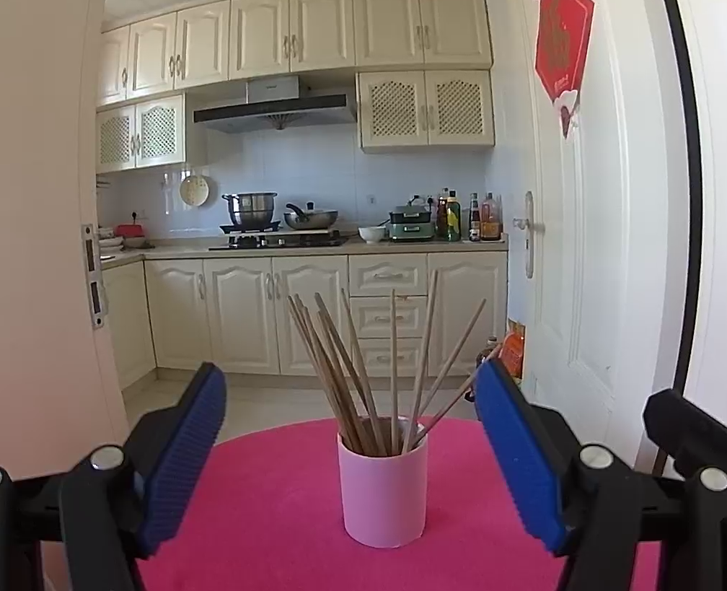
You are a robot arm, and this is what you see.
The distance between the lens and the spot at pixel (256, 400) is 2.28 m.
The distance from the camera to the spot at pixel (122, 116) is 2.44 m.
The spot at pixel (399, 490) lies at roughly 0.36 m from the camera.
